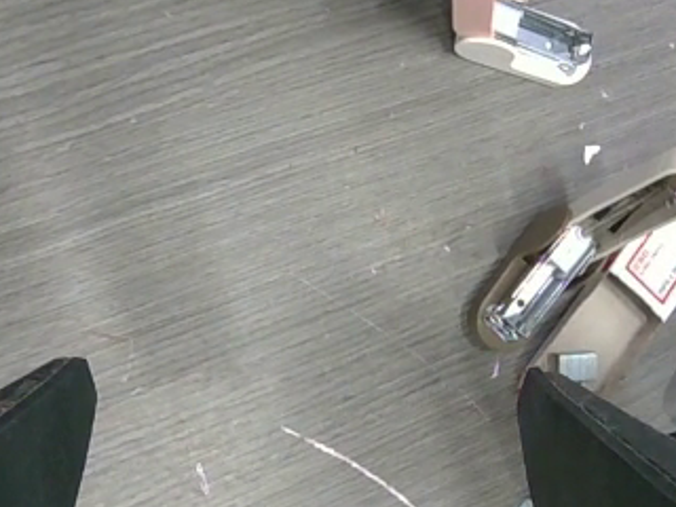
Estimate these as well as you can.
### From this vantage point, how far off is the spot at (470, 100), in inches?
14.0 inches.

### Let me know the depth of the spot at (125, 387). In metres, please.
0.309 metres.

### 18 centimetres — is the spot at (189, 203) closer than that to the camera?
No.

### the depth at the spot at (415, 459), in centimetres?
34.7 centimetres.

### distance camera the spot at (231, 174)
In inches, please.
12.7 inches.

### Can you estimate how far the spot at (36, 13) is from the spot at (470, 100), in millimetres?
176 millimetres.

